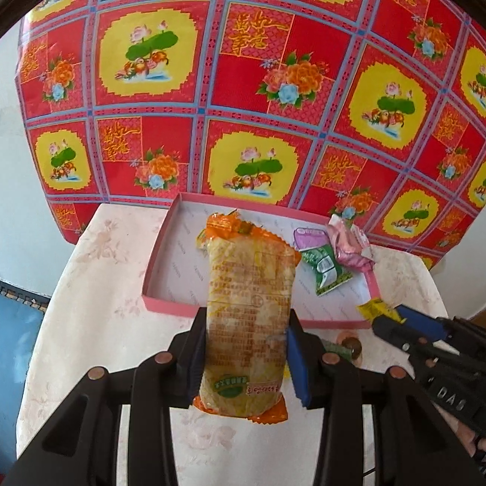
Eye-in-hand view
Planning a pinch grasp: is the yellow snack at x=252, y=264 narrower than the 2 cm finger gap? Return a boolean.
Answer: False
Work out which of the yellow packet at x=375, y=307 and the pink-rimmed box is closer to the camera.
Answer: It looks like the yellow packet is nearer.
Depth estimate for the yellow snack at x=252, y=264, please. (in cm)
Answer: Around 10.6 cm.
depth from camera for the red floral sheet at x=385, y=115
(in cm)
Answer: 20.6 cm from the camera.
